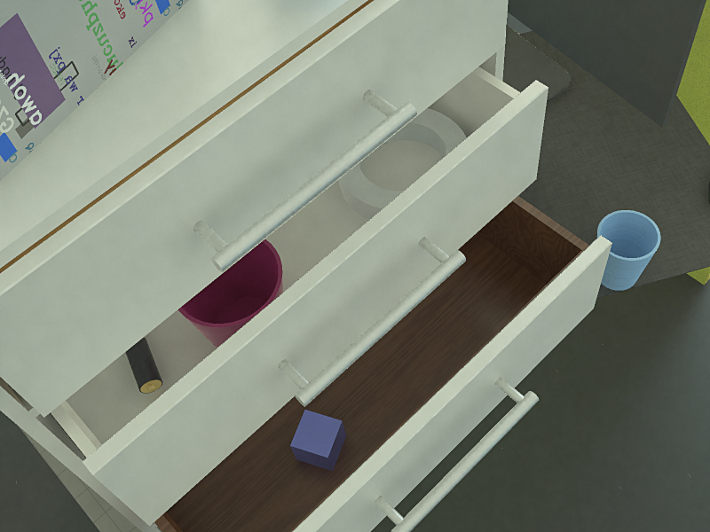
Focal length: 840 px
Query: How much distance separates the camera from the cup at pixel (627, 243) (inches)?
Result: 37.5 in
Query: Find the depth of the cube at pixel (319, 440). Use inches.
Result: 28.1 in
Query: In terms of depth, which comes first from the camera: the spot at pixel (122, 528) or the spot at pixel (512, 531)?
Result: the spot at pixel (122, 528)
